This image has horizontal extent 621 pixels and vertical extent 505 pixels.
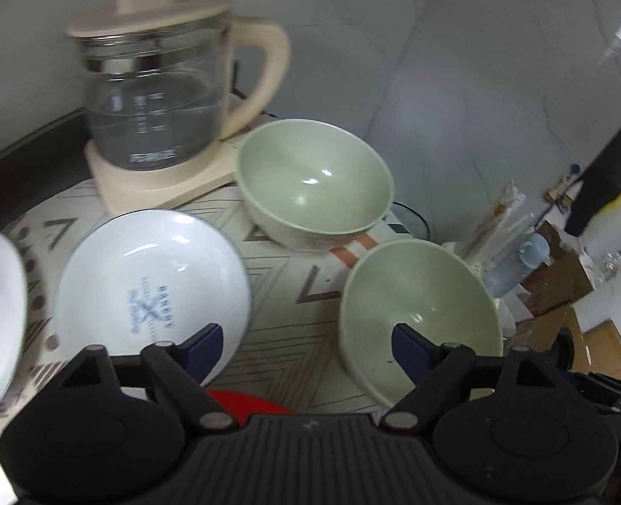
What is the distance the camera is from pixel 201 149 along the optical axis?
0.911ft

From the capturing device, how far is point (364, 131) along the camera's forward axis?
3.108 ft

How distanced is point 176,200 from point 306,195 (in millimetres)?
140

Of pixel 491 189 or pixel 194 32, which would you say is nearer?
pixel 194 32

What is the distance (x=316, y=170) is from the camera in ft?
1.11

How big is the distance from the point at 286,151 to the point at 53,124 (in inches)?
12.06

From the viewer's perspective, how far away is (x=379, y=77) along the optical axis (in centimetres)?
74.7

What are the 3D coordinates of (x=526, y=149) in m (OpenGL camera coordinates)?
(0.532, 0.253, -0.615)

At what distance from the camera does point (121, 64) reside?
6.72 inches

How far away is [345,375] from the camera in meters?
0.26

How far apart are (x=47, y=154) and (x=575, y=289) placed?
1.25 meters

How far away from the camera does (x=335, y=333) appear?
274mm

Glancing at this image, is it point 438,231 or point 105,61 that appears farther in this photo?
point 438,231

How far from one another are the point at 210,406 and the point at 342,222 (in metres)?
0.28

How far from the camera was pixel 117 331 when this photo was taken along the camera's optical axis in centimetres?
22.4

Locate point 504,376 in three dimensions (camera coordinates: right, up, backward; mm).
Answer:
(56, -36, -73)

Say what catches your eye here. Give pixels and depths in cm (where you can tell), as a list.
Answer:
- white plate (151, 284): 25.1 cm
- glass kettle (155, 92)
- red bowl (244, 398): 16.1 cm

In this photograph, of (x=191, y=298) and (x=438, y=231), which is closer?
(x=191, y=298)
